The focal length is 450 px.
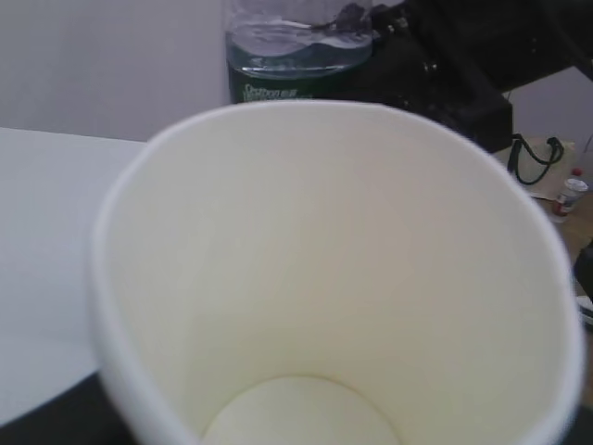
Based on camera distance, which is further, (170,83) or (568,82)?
(568,82)

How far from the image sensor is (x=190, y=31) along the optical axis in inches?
40.25

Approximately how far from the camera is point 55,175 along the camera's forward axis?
0.434m

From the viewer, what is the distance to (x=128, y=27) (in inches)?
32.48

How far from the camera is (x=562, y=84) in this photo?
1832 millimetres

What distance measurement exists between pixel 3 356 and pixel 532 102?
80.13 inches

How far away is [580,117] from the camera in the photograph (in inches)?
74.72

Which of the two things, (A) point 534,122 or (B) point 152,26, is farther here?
(A) point 534,122

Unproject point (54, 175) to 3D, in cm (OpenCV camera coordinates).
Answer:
(-22.9, -3.0, 43.3)

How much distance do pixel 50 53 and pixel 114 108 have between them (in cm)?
17.2

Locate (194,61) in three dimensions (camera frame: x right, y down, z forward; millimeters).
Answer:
(-237, -337, 1060)

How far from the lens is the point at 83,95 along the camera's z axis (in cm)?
75.1

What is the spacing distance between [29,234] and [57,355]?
0.132m

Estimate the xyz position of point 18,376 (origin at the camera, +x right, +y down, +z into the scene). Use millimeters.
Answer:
(-152, 93, 251)

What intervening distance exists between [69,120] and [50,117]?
40 mm

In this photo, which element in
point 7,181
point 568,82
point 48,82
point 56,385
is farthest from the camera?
point 568,82

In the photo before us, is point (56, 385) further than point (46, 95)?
No

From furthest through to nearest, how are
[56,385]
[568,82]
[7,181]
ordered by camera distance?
[568,82], [7,181], [56,385]

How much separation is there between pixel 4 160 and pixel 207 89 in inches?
29.33

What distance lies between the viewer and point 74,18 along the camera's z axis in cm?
69.8

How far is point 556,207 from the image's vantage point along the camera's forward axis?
6.514 feet

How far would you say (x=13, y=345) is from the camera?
0.268 m

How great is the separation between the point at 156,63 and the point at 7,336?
758mm
